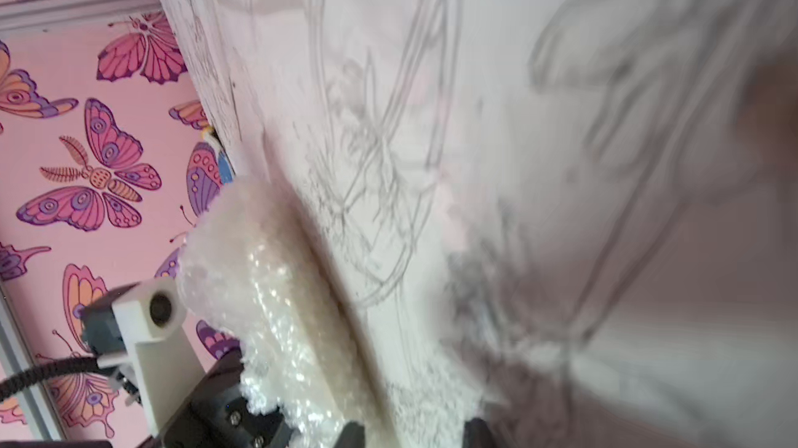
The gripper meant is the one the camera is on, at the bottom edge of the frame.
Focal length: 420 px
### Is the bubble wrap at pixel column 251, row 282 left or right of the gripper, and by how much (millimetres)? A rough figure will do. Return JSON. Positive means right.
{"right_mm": -77}

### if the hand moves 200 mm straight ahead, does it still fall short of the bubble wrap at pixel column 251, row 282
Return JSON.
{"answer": false}

